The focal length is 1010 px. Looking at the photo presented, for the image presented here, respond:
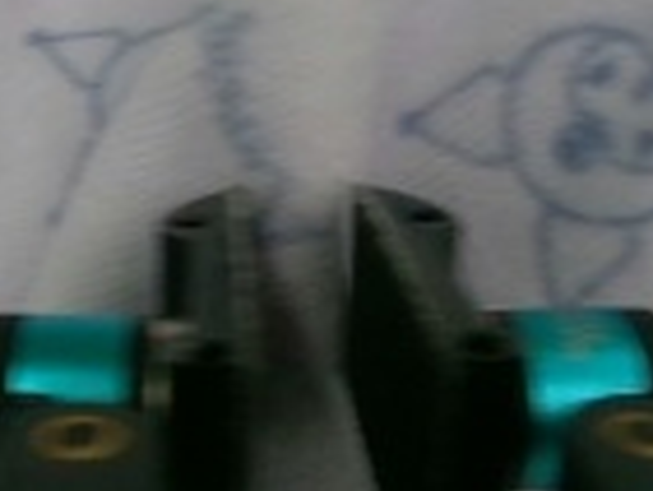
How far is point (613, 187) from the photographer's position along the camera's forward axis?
0.347ft

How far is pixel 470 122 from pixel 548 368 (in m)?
0.040

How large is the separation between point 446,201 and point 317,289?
1.7 cm

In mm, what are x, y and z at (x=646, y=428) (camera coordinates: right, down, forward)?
(22, 13, 75)

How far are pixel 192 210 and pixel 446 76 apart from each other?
0.110ft

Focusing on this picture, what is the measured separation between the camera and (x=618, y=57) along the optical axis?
4.46 inches

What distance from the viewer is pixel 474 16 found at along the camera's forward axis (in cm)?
11.7

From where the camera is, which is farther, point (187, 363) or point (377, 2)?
point (377, 2)

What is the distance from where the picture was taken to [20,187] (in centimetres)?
11.3

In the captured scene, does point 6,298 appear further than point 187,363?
Yes

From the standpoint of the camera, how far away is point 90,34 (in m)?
0.121

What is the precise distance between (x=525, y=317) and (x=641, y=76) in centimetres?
4.0

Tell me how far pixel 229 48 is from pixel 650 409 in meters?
0.060

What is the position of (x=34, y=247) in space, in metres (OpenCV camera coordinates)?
(-0.033, 0.000, 0.111)

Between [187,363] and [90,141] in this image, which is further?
[90,141]

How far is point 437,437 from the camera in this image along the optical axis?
0.079 m

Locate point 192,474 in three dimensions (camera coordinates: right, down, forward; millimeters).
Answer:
(-11, 18, 78)

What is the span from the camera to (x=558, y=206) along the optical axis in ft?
0.353

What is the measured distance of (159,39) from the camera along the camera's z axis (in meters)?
0.117

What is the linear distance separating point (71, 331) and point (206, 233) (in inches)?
0.71

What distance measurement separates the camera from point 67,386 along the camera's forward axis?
7.9 cm
